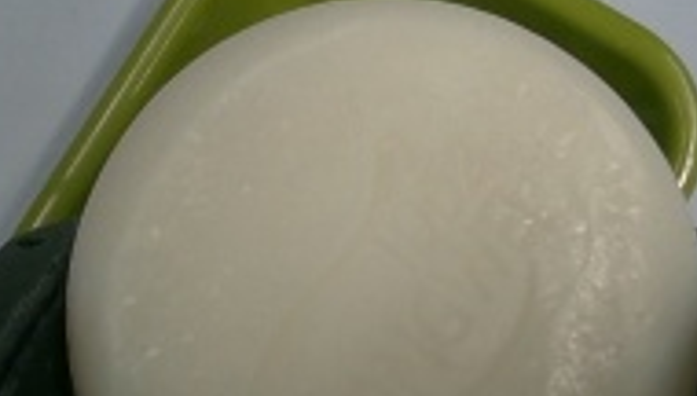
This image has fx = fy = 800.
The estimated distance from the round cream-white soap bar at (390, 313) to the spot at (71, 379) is 0.034 metres.
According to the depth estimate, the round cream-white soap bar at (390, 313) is 0.072 metres from the camera.
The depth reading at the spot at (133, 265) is 0.073 metres.
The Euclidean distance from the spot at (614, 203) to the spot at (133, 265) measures 0.045 metres.
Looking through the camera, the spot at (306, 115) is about 0.075 metres away.
